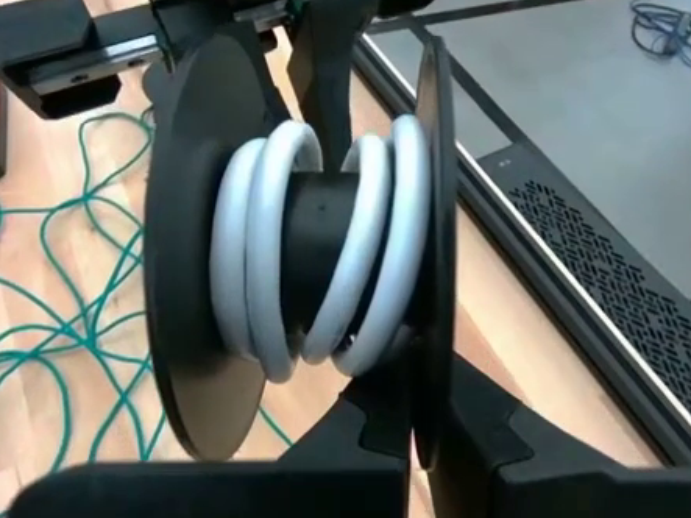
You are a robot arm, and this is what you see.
In this picture, how far from the camera is the black spool at x=201, y=251? Answer in a sentence. Answer: The depth of the black spool at x=201, y=251 is 86 millimeters.
Taking 760 millimeters as the threshold, is the surface at x=390, y=31 beyond it from the camera? Answer: yes
In this picture, how far from the camera is the surface at x=368, y=379? Answer in a sentence. Answer: Relative to the camera, the surface at x=368, y=379 sits at a depth of 82 millimeters.
What's the camera depth reading for the surface at x=106, y=387? Answer in a sentence. Answer: The z-distance from the camera to the surface at x=106, y=387 is 288 millimeters.
